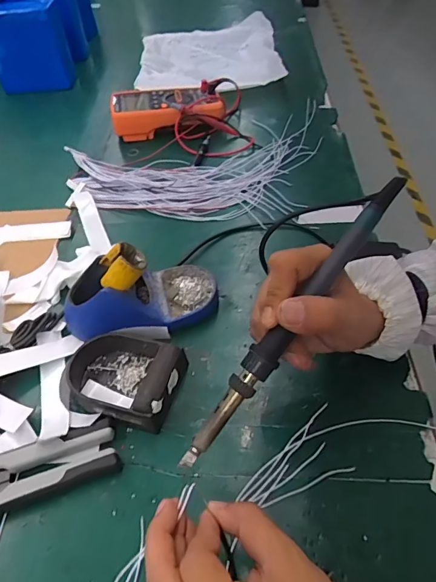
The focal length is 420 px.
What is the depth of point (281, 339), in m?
0.274
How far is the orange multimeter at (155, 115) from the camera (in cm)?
72.4
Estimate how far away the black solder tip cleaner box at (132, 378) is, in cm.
39.8
